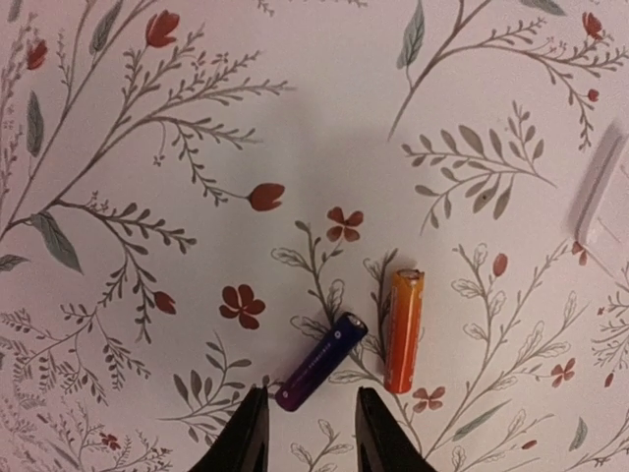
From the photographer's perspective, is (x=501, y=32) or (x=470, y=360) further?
(x=470, y=360)

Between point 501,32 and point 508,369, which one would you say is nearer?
point 501,32

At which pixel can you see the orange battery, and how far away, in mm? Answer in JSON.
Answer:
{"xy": [403, 329], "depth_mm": 99}

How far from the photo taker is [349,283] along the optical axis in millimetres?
108

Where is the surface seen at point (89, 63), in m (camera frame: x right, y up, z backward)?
(-0.090, 0.068, -0.103)

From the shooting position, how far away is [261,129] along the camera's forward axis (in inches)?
4.02

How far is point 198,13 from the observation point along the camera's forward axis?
97 mm

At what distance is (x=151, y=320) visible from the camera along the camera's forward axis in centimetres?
11.9

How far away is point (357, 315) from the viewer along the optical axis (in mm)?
109

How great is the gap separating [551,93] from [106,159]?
0.16m

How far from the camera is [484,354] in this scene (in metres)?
0.11

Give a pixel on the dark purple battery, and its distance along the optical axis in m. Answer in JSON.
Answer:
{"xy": [321, 362], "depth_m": 0.105}

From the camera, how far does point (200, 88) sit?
102mm

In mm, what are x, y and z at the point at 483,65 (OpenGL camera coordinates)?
(56, 54, -91)

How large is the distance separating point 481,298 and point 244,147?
0.310 feet

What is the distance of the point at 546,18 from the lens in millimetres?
84

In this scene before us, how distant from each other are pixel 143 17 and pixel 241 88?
2.11 inches

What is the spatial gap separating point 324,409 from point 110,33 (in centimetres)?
17.1
